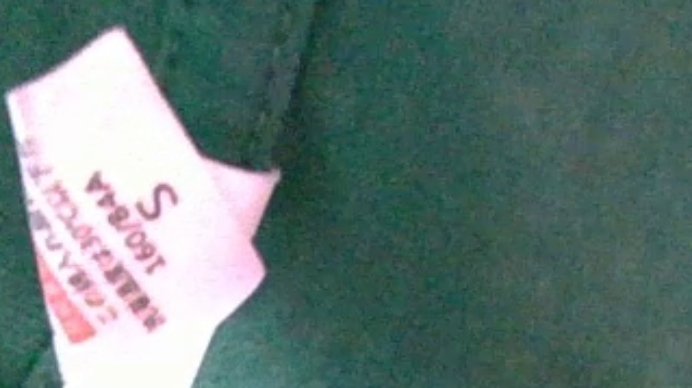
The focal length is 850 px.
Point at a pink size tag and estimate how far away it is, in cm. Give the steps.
Position in the image: (135, 263)
Edges: (32, 246), (267, 202)
Apparent span = sqrt((267 - 32)^2 + (246 - 202)^2) = 239 px
True span ≈ 1.9 cm
Distance = focal length * true span / apparent span = 850 * 1.9 / 239 = 6.8 cm
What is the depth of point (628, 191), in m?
0.07
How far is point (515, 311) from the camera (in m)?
0.07
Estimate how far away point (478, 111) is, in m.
0.07
